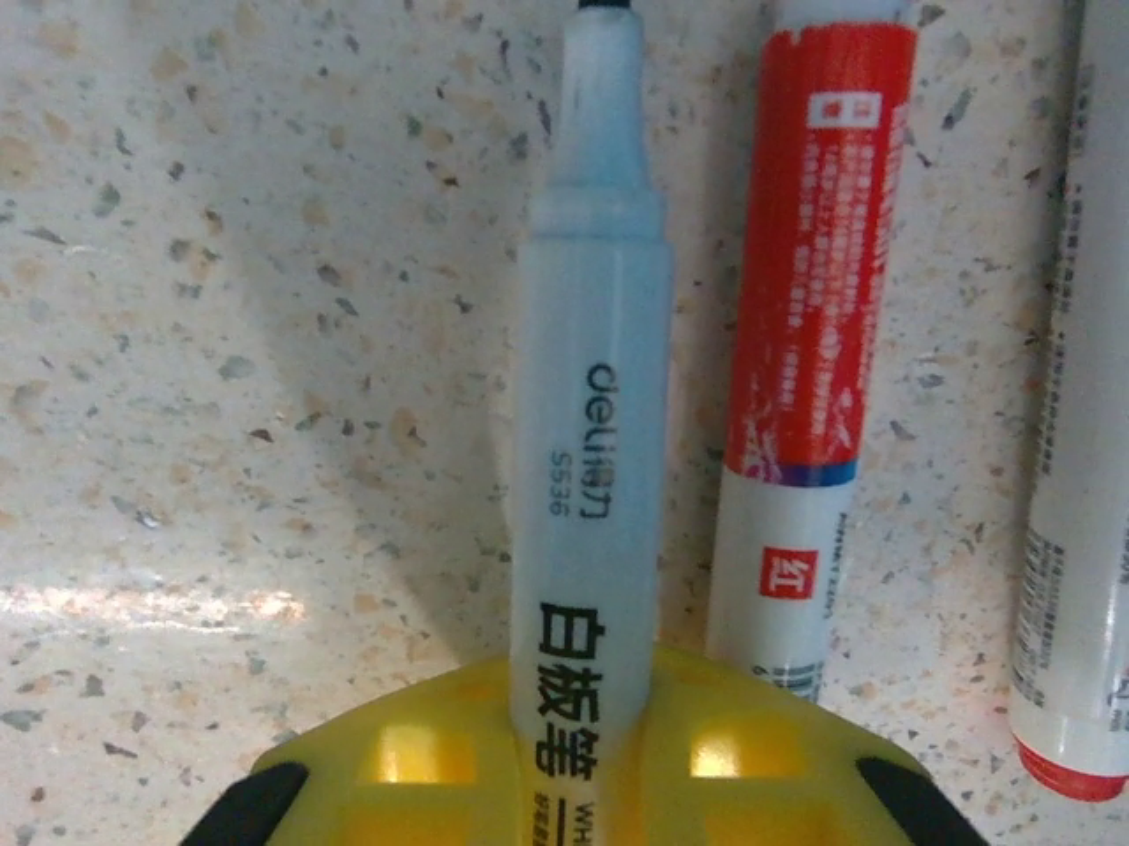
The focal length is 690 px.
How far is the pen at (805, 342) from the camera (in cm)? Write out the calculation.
Physical size ≈ 1.4 cm
Edges: (738, 335), (873, 351)
Size in pixels = √((873 - 738)² + (351 - 335)²) = 136 px
Depth = focal length · physical size / size in pixels = 690 · 1.4 / 136 = 7.1 cm
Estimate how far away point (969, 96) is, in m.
0.079
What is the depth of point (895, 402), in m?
0.089
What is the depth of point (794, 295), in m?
0.071
